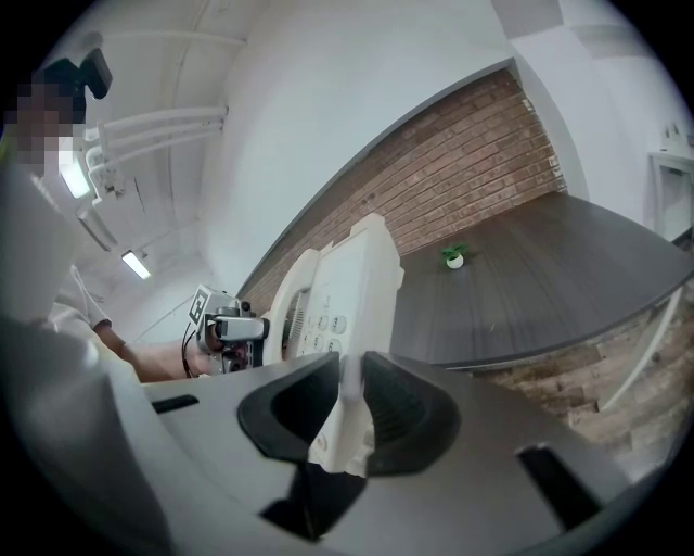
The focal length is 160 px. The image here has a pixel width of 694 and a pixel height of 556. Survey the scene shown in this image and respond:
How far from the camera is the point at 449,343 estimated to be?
0.336 metres

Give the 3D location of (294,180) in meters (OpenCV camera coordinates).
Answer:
(-0.416, -0.679, 1.059)

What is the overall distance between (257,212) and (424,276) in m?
1.608

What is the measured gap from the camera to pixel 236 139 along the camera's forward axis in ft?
3.604

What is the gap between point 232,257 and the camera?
94.40 inches

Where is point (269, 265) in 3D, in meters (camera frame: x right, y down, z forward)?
(-1.133, -0.125, 2.114)

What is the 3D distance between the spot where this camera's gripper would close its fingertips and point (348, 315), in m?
0.030

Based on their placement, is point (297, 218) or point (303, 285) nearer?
point (303, 285)

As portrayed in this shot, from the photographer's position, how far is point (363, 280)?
0.433 ft

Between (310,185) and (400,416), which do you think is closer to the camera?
(400,416)

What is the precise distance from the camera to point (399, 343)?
44.5 centimetres

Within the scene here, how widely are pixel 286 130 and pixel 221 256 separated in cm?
287.6

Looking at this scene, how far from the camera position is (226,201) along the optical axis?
1.675m

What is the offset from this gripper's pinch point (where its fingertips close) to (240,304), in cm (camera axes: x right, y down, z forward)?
(-19.2, 0.0, 15.0)

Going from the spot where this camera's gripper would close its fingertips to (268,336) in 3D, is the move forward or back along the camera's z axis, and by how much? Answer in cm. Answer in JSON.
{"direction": "forward", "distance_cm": 7.0}

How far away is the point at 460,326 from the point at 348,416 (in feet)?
1.206

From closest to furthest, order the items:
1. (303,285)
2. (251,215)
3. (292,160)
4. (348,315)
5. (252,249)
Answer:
(348,315) < (303,285) < (292,160) < (251,215) < (252,249)

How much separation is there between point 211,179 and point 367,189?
219.9 cm

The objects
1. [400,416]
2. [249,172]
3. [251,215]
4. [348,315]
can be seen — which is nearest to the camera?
[400,416]

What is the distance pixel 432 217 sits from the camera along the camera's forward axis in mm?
889

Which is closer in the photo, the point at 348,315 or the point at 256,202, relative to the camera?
the point at 348,315

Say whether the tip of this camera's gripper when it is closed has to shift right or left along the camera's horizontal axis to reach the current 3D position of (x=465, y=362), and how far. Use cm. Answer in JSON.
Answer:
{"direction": "right", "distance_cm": 23.9}

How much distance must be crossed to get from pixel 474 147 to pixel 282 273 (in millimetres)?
2188

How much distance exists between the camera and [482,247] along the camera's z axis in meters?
0.563

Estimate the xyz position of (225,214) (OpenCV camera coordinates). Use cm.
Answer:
(-173.8, -82.4, 184.6)

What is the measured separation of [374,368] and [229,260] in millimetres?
3314

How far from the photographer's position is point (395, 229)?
3.427 feet
